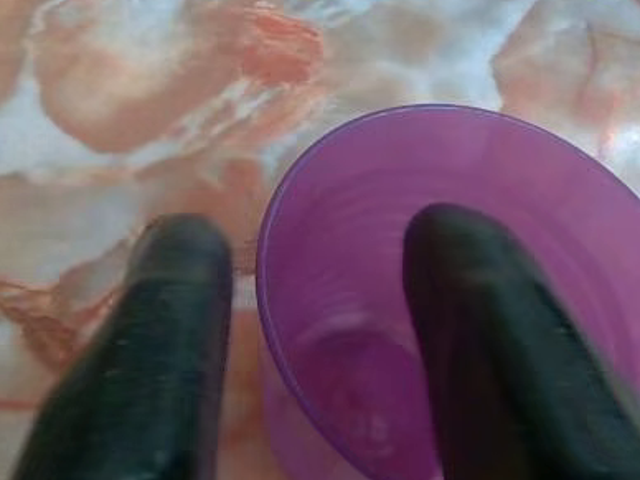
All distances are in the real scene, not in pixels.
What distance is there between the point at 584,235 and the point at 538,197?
1.2 centimetres

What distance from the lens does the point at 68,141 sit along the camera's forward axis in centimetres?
20.7

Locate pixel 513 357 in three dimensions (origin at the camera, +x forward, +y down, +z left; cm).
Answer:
(7.0, 1.2, -2.0)

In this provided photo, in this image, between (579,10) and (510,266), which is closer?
(510,266)

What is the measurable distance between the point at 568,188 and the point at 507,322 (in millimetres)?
69

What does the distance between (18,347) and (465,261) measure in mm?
133

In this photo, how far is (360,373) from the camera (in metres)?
0.185

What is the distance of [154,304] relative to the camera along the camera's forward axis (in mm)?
75

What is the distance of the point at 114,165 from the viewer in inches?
8.07

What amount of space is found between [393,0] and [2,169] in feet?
0.530

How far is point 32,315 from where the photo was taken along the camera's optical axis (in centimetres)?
17.7

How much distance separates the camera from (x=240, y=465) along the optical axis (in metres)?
0.169

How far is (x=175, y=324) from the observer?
0.072 meters

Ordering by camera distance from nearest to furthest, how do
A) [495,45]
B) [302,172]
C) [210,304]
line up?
[210,304], [302,172], [495,45]

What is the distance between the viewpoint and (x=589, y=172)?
5.16 inches

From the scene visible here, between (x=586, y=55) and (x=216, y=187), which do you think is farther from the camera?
(x=586, y=55)

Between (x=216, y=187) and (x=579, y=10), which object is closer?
(x=216, y=187)

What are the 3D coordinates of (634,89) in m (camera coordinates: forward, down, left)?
(0.264, -0.058, -0.121)

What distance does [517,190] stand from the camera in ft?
0.455

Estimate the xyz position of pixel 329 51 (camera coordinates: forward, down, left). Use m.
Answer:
(0.245, -0.069, -0.003)

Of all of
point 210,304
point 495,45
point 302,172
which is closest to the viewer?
point 210,304

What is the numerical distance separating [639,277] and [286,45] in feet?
0.520
